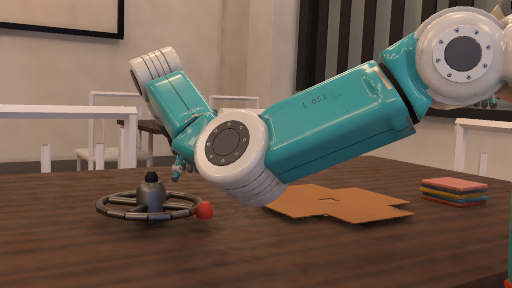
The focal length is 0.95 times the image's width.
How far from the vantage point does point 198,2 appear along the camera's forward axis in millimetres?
5734

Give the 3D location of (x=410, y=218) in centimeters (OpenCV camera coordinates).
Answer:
(26.1, 12.6, 82.2)

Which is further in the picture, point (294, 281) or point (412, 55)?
point (294, 281)

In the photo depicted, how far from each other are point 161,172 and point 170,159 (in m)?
4.669

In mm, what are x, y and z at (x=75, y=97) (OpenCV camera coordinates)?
(-1897, -489, 5105)

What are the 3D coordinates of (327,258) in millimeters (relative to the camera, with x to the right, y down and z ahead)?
(89, 143, 606)

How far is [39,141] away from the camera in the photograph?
16.286ft

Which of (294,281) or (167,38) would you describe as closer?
(294,281)

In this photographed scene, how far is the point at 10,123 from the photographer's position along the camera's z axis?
4.800 metres

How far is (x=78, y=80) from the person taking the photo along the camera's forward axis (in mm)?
5101

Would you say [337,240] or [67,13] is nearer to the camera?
[337,240]

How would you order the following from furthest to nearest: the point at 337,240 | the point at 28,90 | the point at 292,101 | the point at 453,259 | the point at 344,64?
the point at 28,90 → the point at 344,64 → the point at 337,240 → the point at 453,259 → the point at 292,101

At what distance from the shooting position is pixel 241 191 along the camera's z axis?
47.4 cm

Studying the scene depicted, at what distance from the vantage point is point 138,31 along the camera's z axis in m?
5.386

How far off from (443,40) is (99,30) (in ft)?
16.754

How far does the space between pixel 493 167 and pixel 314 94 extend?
2.975 m

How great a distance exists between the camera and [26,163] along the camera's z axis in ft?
16.087

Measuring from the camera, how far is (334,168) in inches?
52.30

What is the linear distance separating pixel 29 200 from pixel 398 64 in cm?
67.7

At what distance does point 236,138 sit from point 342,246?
10.75 inches

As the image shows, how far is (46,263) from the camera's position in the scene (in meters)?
0.549

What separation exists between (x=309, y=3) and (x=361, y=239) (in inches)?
154.82

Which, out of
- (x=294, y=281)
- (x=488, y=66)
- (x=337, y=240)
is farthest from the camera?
(x=337, y=240)
